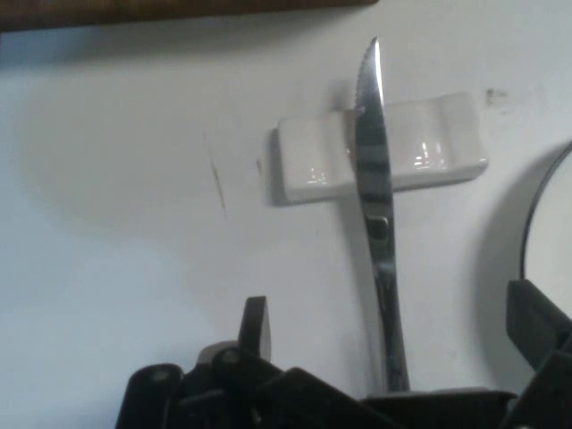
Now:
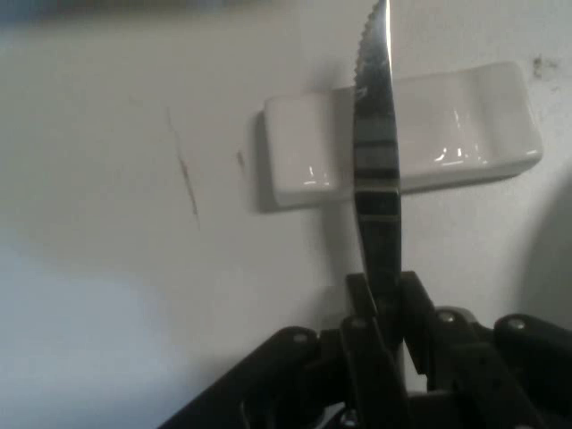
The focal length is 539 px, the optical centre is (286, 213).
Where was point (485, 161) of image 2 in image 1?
[446, 167]
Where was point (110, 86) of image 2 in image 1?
[158, 108]
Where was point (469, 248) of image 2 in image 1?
[436, 235]
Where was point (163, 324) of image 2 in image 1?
[198, 292]
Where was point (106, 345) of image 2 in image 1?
[154, 307]
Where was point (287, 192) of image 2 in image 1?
[295, 190]
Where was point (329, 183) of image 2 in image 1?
[326, 182]
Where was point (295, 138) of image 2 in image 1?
[302, 148]
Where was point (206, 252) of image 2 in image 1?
[232, 236]
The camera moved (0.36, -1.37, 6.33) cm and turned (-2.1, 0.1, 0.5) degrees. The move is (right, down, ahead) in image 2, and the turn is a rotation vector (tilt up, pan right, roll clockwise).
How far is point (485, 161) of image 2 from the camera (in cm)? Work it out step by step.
In image 1: (446, 167)
Lens distortion: small
Without the rotation = (446, 167) rotated by (2.1, -0.1, -0.5) degrees = (445, 146)
Disparity in x = 445 - 485 = -40 px
Pixels from centre = 445 - 286 = 159 px
Depth = (focal length * move right - pixels from centre * move ahead) / disparity = (539 * 0.36 - 159 * 6.33) / (-40) = (194.04 - 1006.47) / (-40) = -812.43 / (-40) = 20.3 cm
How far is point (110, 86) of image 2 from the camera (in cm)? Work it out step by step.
In image 1: (158, 108)
Lens distortion: small
Without the rotation = (158, 108) rotated by (2.1, -0.1, -0.5) degrees = (155, 88)
Disparity in x = 155 - 110 = 45 px
Pixels from centre = 155 - 286 = -131 px
Depth = (focal length * move right - pixels from centre * move ahead) / disparity = (539 * 0.36 - (-131) * 6.33) / 45 = (194.04 - (-829.23)) / 45 = 1023.27 / 45 = 22.7 cm
